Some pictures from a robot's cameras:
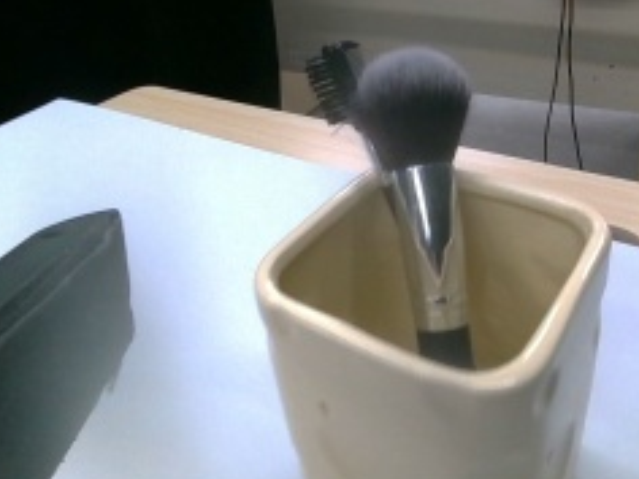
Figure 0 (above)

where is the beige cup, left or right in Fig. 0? right
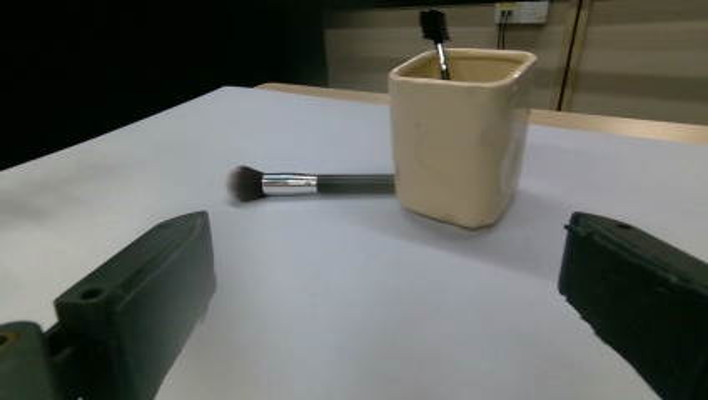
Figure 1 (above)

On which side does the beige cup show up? right
